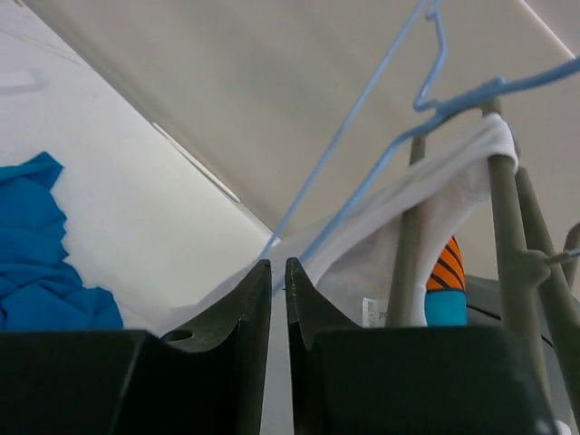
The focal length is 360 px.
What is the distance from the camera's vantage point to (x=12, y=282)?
1.411 feet

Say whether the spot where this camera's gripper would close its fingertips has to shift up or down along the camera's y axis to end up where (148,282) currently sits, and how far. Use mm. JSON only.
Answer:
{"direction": "down", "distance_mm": 80}

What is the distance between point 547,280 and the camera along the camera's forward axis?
152mm

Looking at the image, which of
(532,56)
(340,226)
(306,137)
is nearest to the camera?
(340,226)

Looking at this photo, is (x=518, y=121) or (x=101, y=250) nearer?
(x=518, y=121)

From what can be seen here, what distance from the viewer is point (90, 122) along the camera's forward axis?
0.652m

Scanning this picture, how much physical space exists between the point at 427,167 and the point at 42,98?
2.259 feet

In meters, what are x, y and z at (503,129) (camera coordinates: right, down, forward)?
(0.114, -0.049, 0.191)

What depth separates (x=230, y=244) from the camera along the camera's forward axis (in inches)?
27.42

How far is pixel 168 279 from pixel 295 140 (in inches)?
12.67

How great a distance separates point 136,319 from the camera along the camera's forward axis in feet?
1.739

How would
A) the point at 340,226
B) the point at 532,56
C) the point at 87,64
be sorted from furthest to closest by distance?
the point at 87,64 > the point at 532,56 > the point at 340,226

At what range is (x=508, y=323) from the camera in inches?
5.26

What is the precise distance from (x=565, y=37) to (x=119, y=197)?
667mm

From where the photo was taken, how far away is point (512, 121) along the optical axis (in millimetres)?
474

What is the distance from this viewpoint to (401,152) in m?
0.561

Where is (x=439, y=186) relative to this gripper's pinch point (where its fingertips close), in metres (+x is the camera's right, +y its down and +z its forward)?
(0.088, -0.038, 0.051)

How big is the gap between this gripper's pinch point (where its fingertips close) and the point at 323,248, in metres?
0.081

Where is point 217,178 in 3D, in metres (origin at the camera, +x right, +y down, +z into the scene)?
(-0.156, -0.089, 0.759)

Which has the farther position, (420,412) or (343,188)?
(343,188)

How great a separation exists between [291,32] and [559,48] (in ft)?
1.133

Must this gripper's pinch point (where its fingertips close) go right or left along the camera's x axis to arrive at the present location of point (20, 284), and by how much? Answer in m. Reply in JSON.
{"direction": "left", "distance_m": 0.329}

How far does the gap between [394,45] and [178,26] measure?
1.226ft

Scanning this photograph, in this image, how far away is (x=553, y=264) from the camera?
0.146 metres

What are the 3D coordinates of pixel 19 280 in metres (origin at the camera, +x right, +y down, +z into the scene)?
(-0.334, 0.074, 0.434)

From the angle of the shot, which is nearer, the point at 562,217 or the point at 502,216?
the point at 502,216

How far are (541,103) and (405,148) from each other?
0.179 m
